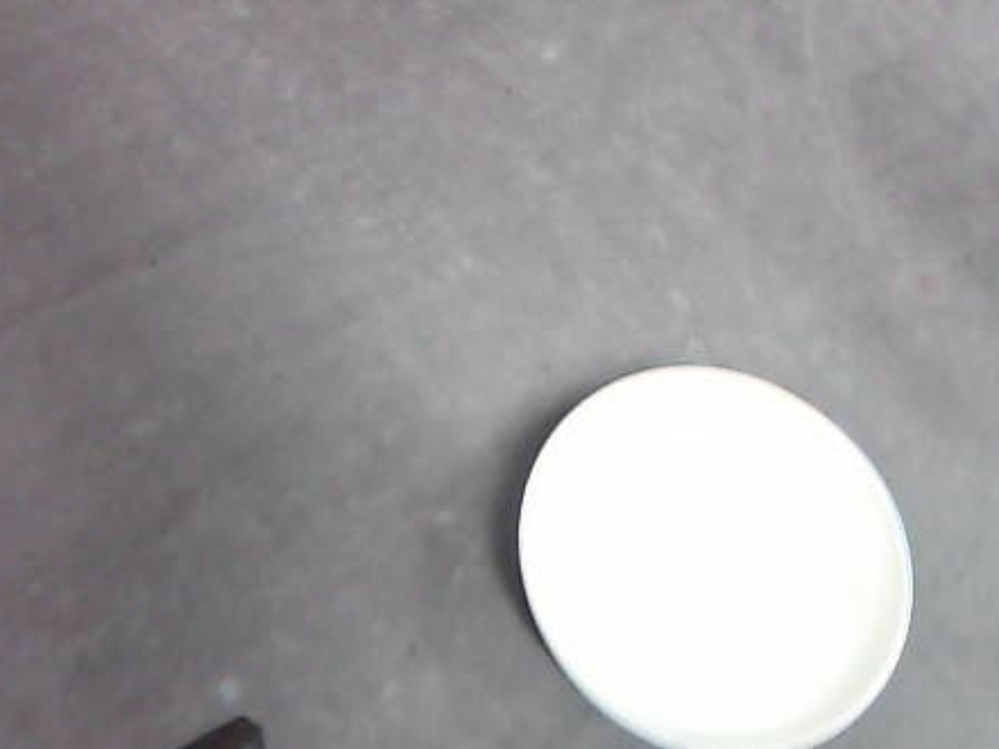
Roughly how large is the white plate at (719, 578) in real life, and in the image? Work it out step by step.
Actual size ≈ 20.3 cm
Opposite edges: (567, 417), (862, 711)
Apparent size = √((862 - 567)² + (711 - 417)²) = 416 px
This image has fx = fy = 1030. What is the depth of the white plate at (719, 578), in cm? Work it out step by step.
Distance = focal length · actual size / apparent size = 1030 · 20.3 / 416 = 50.3 cm
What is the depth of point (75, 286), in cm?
51.2
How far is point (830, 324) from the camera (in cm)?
60.6
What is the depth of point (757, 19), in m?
0.678
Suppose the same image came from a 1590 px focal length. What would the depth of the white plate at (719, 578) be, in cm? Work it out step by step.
Distance = focal length · actual size / apparent size = 1590 · 20.3 / 416 = 77.6 cm
